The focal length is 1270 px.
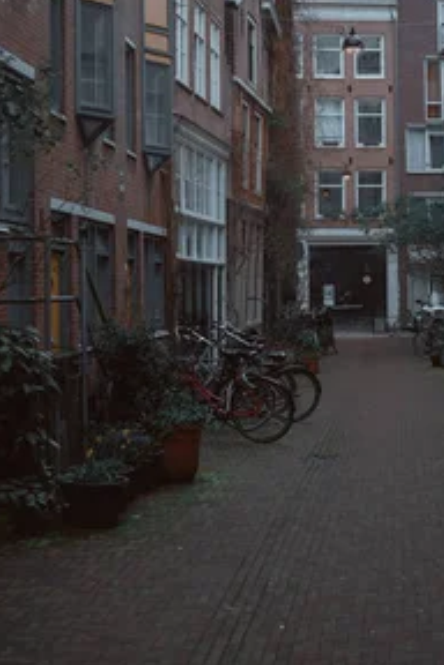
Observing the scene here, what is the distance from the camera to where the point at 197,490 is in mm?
11618

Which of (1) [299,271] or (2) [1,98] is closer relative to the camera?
(2) [1,98]

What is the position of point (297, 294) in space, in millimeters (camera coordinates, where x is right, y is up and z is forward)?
(2318, 1178, 39139)

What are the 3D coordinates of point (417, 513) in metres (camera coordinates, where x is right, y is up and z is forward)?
(1.57, -1.45, 10.20)

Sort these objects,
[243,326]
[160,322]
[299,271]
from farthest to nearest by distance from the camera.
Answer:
[299,271]
[243,326]
[160,322]

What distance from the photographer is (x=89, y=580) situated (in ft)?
26.3

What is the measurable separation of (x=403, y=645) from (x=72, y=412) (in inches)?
215

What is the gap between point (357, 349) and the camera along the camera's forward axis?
39258 mm

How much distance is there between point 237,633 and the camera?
6.76 metres

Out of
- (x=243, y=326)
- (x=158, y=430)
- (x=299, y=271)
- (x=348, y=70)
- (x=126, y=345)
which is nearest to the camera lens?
(x=158, y=430)

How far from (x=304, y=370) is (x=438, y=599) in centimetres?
871

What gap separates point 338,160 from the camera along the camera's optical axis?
5301cm

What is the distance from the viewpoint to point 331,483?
11953mm

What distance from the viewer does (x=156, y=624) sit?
6.97 m

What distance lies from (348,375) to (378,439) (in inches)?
482

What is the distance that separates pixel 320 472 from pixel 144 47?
974 cm

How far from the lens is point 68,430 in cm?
1128

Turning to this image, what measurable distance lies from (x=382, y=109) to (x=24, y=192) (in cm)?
4023

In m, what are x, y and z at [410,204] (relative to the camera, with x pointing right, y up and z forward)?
(5.67, 3.86, 37.95)

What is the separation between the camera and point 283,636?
22.0ft

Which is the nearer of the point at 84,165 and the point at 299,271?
the point at 84,165

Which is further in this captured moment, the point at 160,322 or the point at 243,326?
the point at 243,326

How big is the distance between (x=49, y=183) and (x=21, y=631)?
352 inches
